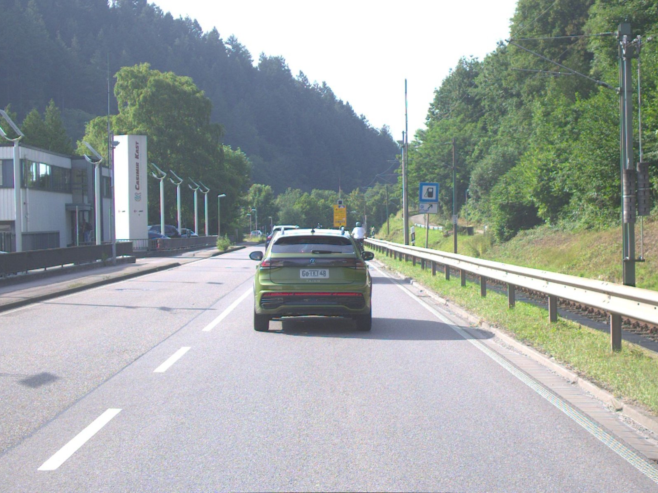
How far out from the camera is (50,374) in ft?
46.8

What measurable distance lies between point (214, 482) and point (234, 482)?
12 centimetres

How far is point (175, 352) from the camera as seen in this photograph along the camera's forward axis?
1671cm

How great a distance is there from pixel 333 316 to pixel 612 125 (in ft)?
149

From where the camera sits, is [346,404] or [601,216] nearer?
[346,404]

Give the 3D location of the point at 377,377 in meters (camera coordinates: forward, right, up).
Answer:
(14.03, 0.48, -1.30)

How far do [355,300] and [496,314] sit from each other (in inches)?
143

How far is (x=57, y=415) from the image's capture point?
11.1 meters

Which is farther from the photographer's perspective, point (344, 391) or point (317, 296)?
point (317, 296)

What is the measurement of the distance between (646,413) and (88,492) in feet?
16.0

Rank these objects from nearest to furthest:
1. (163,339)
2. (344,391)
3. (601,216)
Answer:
(344,391)
(163,339)
(601,216)

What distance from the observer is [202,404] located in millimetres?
11962

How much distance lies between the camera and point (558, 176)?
79.5m

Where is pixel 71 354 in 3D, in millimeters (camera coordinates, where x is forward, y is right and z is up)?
(16460, -3006, -1252)

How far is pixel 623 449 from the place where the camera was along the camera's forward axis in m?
9.68

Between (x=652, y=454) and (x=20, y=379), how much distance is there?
6690mm

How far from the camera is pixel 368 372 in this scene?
1460 centimetres

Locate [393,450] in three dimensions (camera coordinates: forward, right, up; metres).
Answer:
(9.68, 0.44, -1.39)

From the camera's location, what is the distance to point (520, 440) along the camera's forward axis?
10.1 meters

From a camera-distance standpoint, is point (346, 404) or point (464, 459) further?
point (346, 404)

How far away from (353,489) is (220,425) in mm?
2727

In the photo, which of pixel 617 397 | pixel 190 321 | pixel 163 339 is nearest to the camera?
pixel 617 397

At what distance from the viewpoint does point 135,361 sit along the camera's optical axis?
15.6 meters
